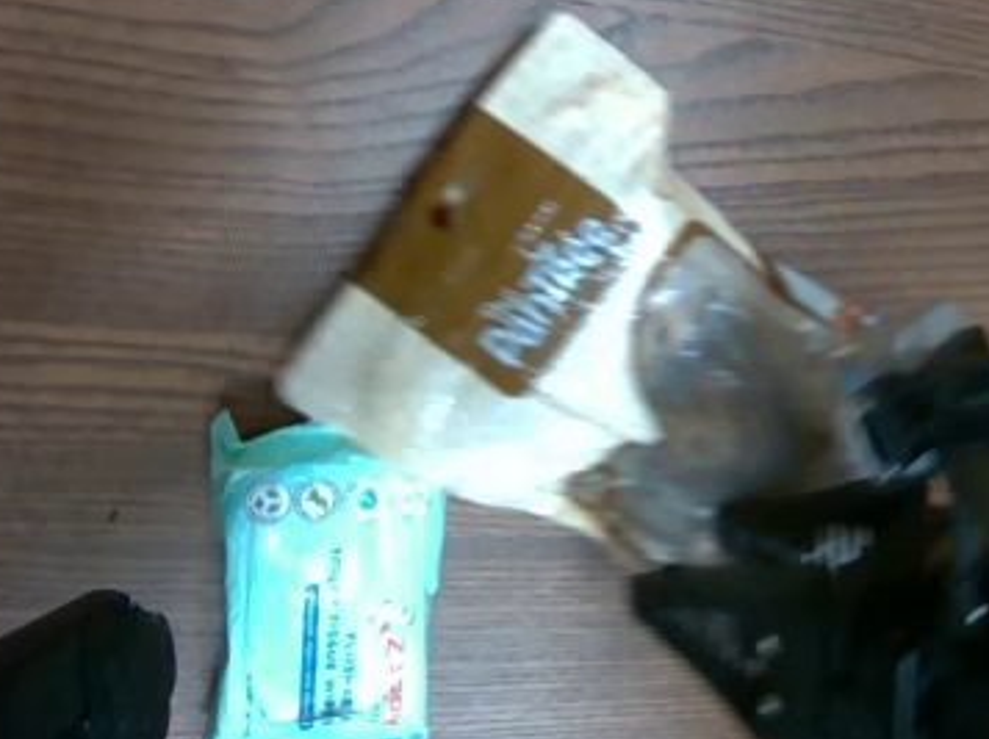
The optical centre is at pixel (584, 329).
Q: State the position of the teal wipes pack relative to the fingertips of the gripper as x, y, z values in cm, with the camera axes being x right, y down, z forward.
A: (-8.1, 2.9, 19.6)
